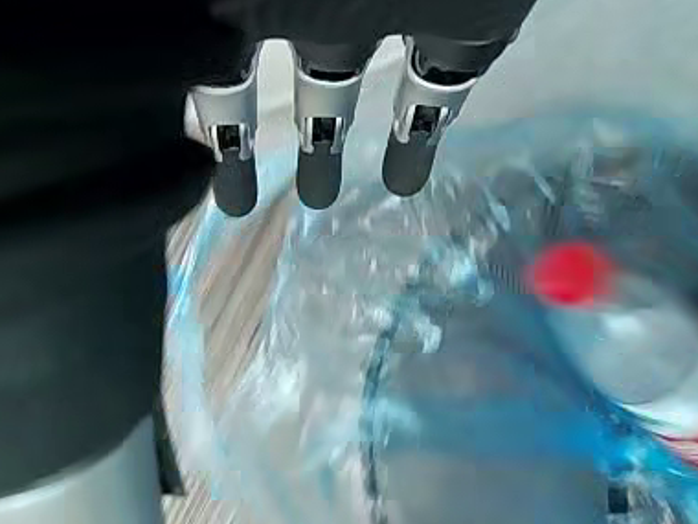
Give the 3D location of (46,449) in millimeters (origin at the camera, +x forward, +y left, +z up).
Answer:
(64, 36, -22)

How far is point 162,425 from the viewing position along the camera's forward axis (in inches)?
3.01

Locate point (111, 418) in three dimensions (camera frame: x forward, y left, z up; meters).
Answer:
(0.067, 0.030, -0.019)

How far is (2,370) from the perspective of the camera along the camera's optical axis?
5.7 cm

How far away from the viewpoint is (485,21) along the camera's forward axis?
0.275 feet

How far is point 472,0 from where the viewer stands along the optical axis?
2.97 inches

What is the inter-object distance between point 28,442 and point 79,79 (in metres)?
0.043

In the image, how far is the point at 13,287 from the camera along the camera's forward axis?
0.173ft

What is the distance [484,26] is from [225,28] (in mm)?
45

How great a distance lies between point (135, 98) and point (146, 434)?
0.045m

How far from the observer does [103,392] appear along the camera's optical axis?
2.57 inches

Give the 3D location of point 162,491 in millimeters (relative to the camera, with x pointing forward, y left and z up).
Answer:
(78, 26, -32)

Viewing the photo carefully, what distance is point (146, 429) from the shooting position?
7.2 centimetres

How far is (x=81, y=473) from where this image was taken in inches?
2.62

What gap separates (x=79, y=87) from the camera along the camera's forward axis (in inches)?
1.87
